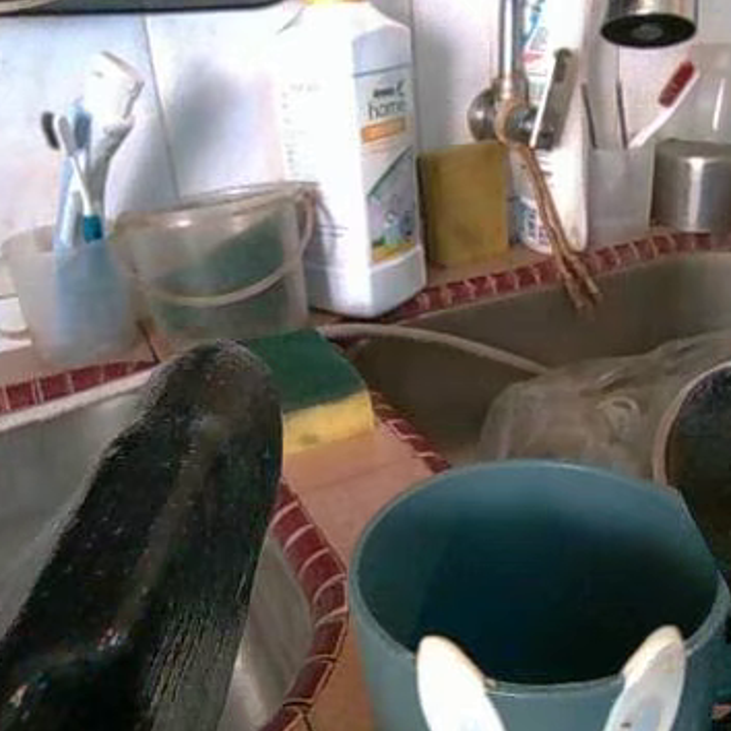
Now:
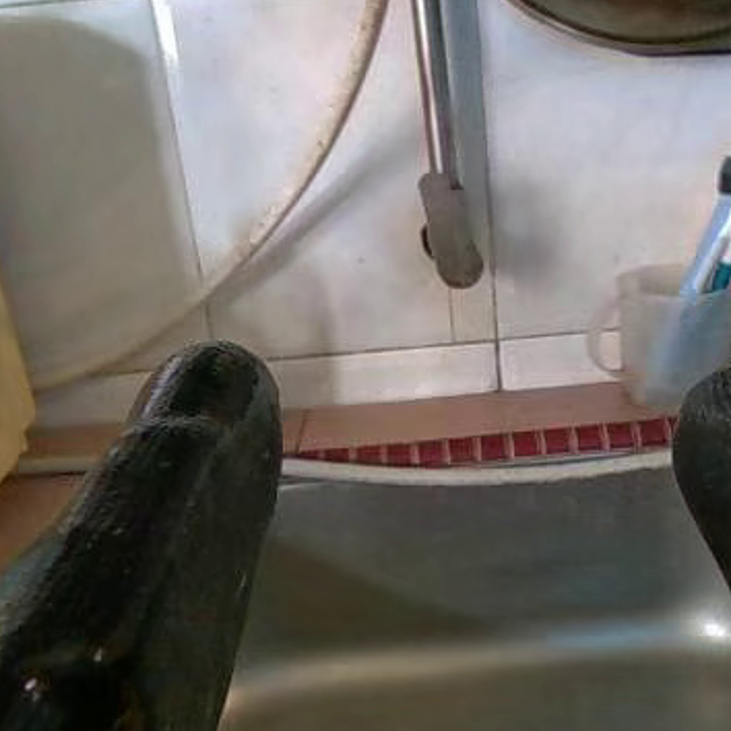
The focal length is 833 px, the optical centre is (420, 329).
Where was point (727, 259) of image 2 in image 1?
[87, 212]
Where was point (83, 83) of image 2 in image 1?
out of view
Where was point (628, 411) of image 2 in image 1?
[33, 371]
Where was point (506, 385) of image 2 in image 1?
out of view
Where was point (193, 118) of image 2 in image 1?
out of view
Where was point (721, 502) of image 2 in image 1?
on the gripper
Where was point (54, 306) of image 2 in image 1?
out of view
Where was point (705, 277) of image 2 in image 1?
[72, 232]
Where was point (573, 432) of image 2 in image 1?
out of view
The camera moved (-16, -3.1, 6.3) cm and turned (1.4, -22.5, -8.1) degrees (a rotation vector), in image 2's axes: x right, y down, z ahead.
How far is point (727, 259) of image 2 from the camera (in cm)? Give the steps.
Match in image 1: (87, 212)
Lens distortion: small
With the camera's turn undone = (87, 212) rotated by (-1.4, 22.5, 8.1) degrees = (446, 220)
Parallax in x = 446 − 727 = -281 px
Pixels from centre = 446 − 420 = 26 px
Depth = (focal length × move right − pixels from centre × move ahead) / parallax = (833 × (-16) − 26 × 6.3) / (-281) = (-13328 − 163.8) / (-281) = -13491.8 / (-281) = 48.0 cm
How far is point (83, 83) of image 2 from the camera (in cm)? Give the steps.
Match in image 1: out of view, so can't triangulate
Depth by eye ≈ 50.5 cm
